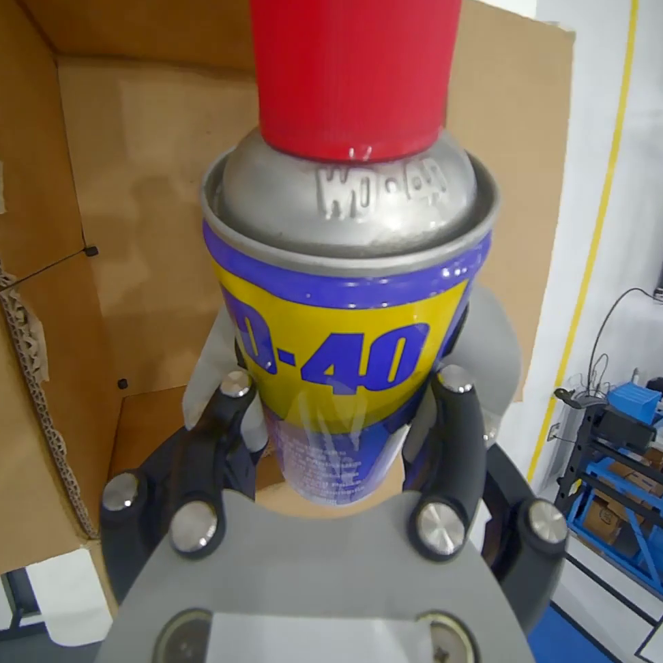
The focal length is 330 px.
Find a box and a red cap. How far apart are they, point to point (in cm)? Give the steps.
Box: at (65, 299), depth ≈ 19.9 cm
Red cap: at (352, 36), depth ≈ 4.5 cm
Difference in the image plane ≈ 17.1 cm
Depth difference = 19.9 − 4.5 = 15.4 cm
Straight-line distance = √(difference in the image plane² + depth difference²) = √(17.1² + 15.4²) = 23.0 cm
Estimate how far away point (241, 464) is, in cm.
8.5
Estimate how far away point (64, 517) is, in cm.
16.2
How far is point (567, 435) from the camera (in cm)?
230.4
